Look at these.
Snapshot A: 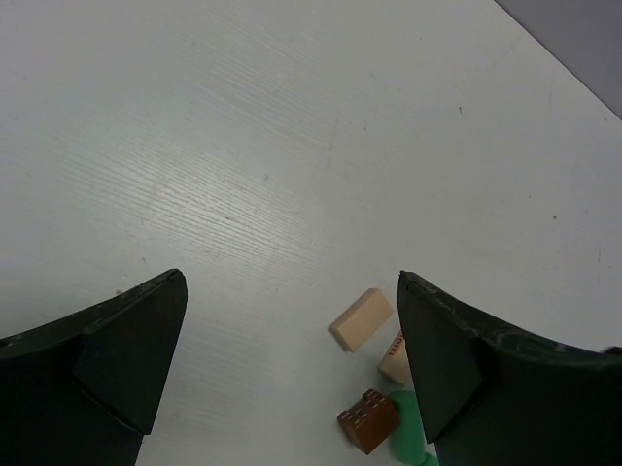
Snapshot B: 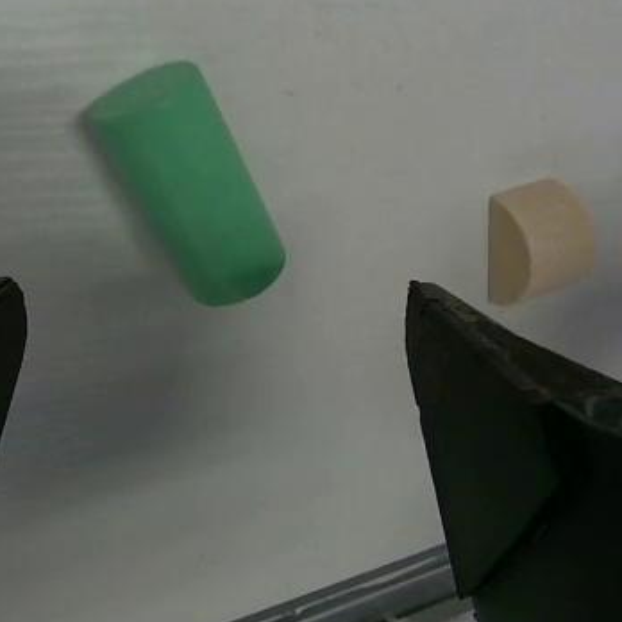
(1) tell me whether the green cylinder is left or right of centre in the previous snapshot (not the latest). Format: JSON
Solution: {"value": "right"}
